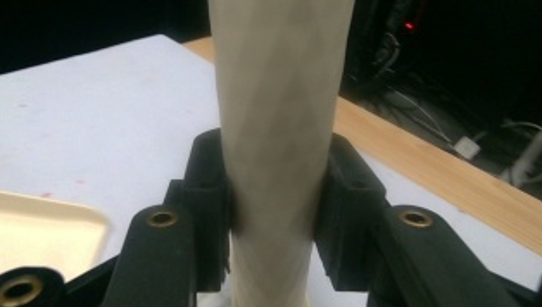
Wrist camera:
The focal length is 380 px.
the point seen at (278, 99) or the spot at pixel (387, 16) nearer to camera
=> The point seen at (278, 99).
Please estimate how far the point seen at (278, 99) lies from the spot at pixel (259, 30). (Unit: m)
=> Approximately 0.013 m.
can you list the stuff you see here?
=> a patterned cream object, black gripper fingers, a white surface with a wooden edge, part of a pale yellow tray, some cables and a small red light.
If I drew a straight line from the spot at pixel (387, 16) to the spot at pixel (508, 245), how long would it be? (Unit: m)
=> Approximately 1.581 m.
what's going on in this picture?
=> a black gripper is holding a tall cream-colored object with a faint diamond pattern upright over a white surface.
